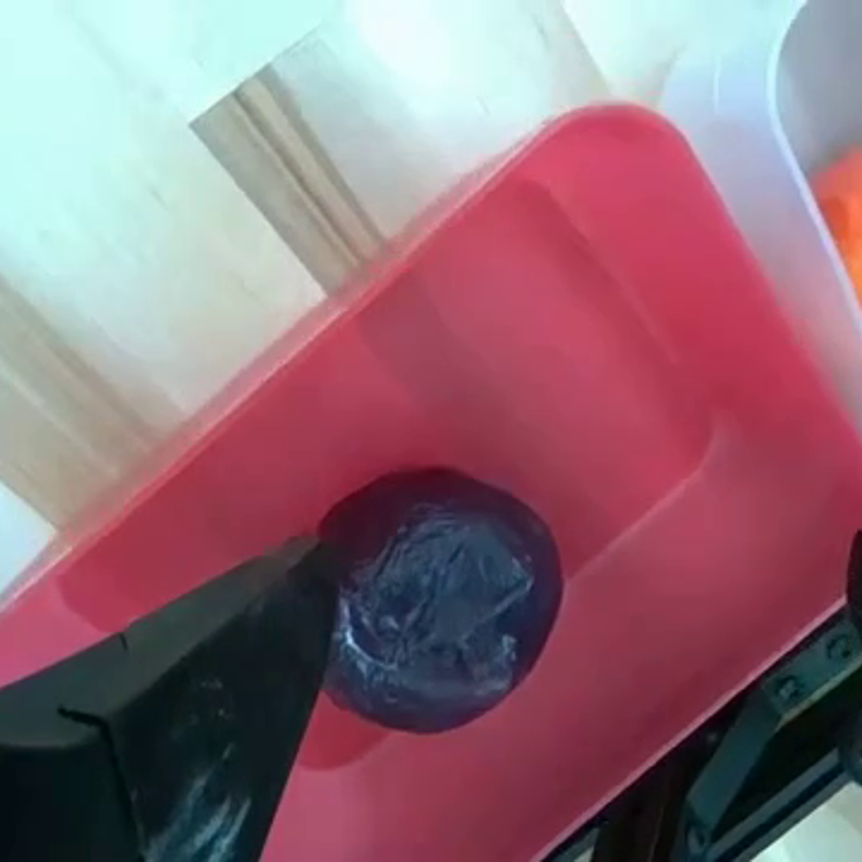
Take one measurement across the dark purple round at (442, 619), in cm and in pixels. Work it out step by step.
Actual span ~ 5.8 cm
Edges: (434, 471), (448, 729)
Span in the image = sqrt((448 - 434)**2 + (729 - 471)**2) = 258 px
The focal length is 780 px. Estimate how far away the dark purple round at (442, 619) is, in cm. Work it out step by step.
Distance from the camera = focal length * actual span / span in the image = 780 * 5.8 / 258 = 17.5 cm
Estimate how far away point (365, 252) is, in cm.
19.1
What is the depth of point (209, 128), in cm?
17.3
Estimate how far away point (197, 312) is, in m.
0.185
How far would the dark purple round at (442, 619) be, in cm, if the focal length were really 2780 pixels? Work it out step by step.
Distance from the camera = focal length * actual span / span in the image = 2780 * 5.8 / 258 = 62.5 cm
